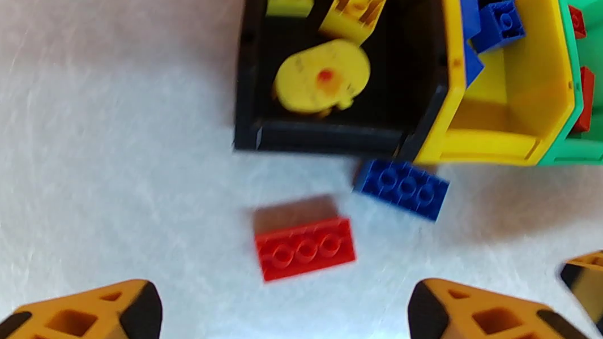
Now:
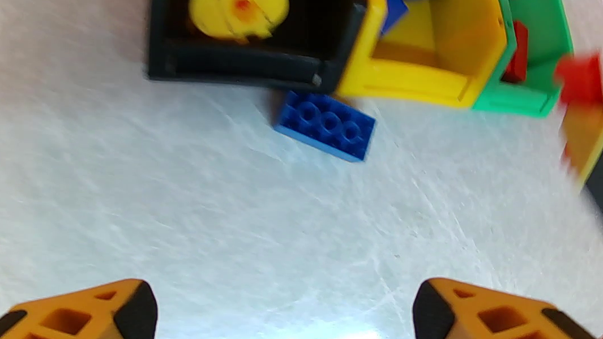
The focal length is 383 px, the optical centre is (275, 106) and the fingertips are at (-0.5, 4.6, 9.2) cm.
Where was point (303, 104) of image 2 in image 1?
[383, 171]
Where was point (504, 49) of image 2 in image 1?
[571, 112]
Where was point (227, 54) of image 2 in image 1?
[313, 131]
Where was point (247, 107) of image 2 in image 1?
[329, 171]
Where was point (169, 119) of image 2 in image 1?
[255, 183]
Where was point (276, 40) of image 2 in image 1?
[358, 112]
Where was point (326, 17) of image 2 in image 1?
[407, 88]
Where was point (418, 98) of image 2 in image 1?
[489, 161]
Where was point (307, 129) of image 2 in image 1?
[385, 193]
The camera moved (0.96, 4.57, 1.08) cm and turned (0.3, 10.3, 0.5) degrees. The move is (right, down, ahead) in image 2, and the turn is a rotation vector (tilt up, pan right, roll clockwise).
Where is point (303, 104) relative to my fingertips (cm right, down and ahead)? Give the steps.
Match in image 1: (383, 171)
Lens distortion: small
Without the rotation = (383, 171) rotated by (-0.3, -10.3, -0.5) degrees = (312, 170)
Disparity in y = 170 − 104 = 66 px
Pixels from centre = 170 − 106 = 64 px
Depth = (focal length × move down − pixels from centre × move ahead) / disparity = (383 × 4.57 − 64 × 1.08) / 66 = (1750.31 − 69.12) / 66 = 1681.19 / 66 = 25.5 cm
Right of the camera = (x − centre x) × depth / focal length = (303 − 275) × 25.5 / 383 = 1.9 cm
Down from the camera = (y − centre y) × depth / focal length = (104 − 106) × 25.5 / 383 = -0.1 cm
Offset = (right, down, depth) − fingertips = (1.9, -0.1, 25.5) − (-0.5, 4.6, 9.2) = (2.4, -4.7, 16.3) cm
Would closing now pinch that exact spot? no
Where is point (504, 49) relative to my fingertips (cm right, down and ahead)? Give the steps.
Match in image 1: (571, 112)
Lens distortion: too large to triangulate
Estimated depth ≈ 24.0 cm
Right of the camera ≈ 16.9 cm
Down from the camera ≈ -4.2 cm
Offset = (right, down, depth) − fingertips = (16.9, -4.2, 24.0) − (-0.5, 4.6, 9.2) = (17.4, -8.8, 14.8) cm
Would closing now pinch that exact spot? no
